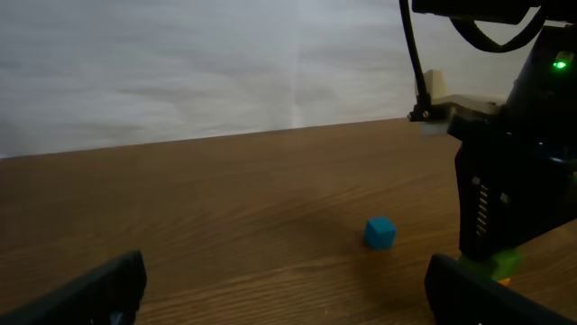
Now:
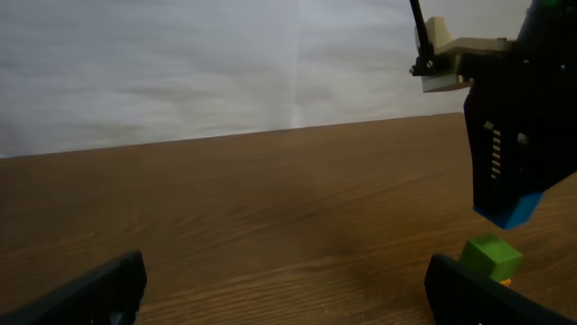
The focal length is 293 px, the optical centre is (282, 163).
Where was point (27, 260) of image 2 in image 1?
[26, 260]
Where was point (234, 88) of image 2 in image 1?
[234, 88]
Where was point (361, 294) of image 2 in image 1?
[362, 294]
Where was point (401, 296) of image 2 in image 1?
[401, 296]
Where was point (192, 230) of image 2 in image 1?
[192, 230]
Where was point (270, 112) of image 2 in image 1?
[270, 112]
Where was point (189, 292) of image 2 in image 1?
[189, 292]
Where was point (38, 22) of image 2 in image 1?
[37, 21]
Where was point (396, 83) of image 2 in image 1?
[395, 83]
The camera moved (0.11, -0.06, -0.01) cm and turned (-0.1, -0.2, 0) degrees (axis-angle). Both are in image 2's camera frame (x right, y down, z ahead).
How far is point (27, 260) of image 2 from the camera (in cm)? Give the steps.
Match in image 1: (26, 260)
Lens distortion: small
With the camera's turn undone = (26, 260) rotated by (0.1, 0.2, 0) degrees = (28, 259)
Parallax in x = 28 − 27 = 1 px, too small to triangulate
Depth ≈ 32.5 cm
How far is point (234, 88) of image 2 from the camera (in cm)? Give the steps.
Match in image 1: (234, 88)
Lens distortion: small
With the camera's turn undone = (234, 88) rotated by (0.1, 0.2, 0) degrees = (235, 87)
Parallax in x = 235 − 234 = 1 px, too small to triangulate
Depth ≈ 60.6 cm
